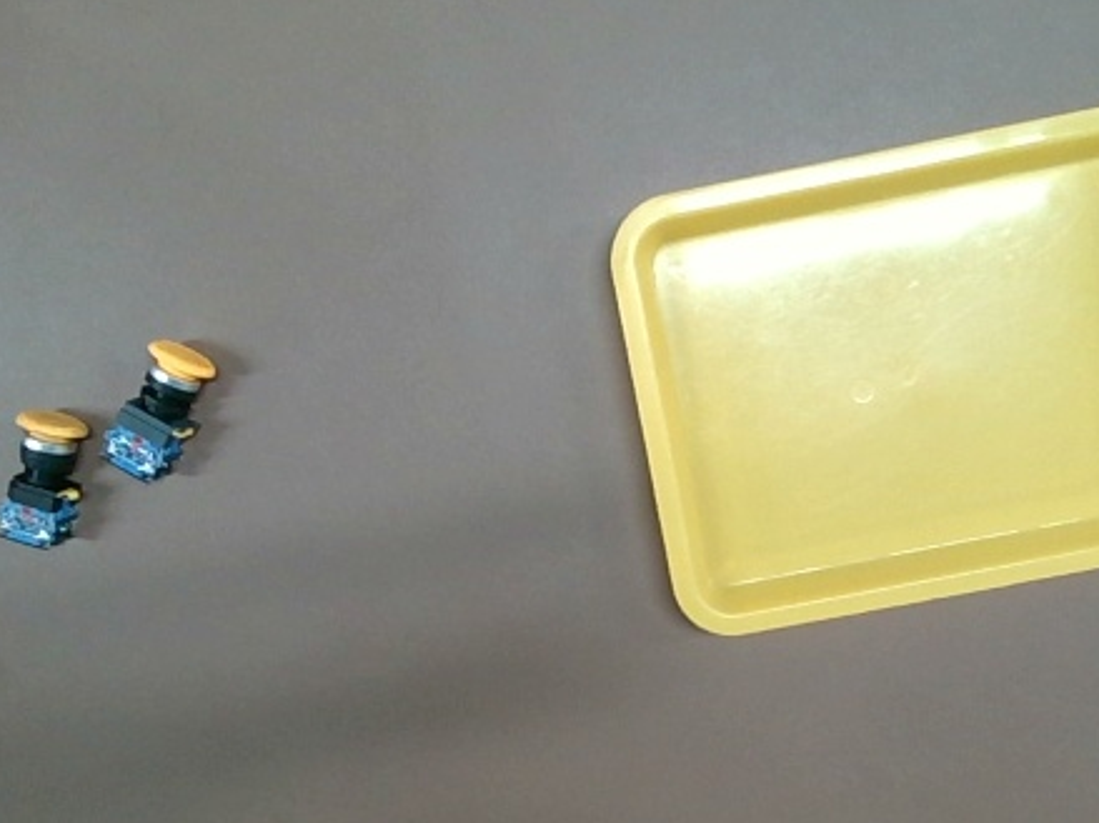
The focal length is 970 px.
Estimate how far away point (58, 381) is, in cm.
59.9
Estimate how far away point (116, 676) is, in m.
0.640
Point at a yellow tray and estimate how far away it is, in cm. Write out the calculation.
Location: (920, 361)
Edge pixels: (890, 151), (973, 588)
Apparent span = sqrt((973 - 890)**2 + (588 - 151)**2) = 445 px
Real span ~ 26.1 cm
Depth = focal length * real span / apparent span = 970 * 26.1 / 445 = 56.9 cm
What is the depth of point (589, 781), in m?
0.653
